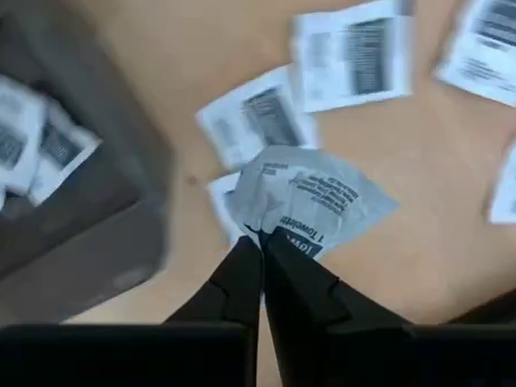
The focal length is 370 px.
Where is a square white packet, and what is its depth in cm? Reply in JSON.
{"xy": [350, 42], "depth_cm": 18.1}
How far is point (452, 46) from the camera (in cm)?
18.1
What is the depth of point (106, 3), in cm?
18.1
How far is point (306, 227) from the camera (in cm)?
10.8
